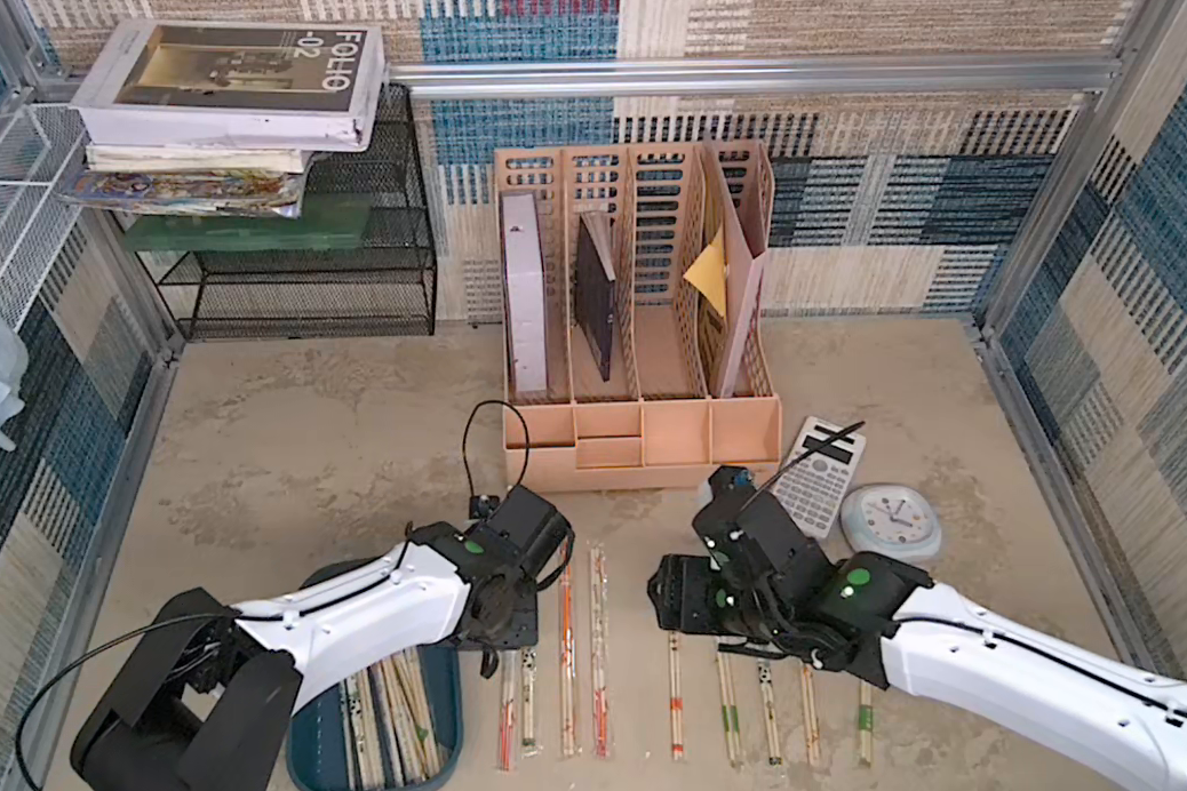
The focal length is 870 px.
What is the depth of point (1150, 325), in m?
0.956
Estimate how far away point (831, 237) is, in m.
1.175
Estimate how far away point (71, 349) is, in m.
1.046
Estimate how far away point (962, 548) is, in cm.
100.1
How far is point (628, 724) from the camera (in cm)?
88.0
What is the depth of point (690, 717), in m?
0.888
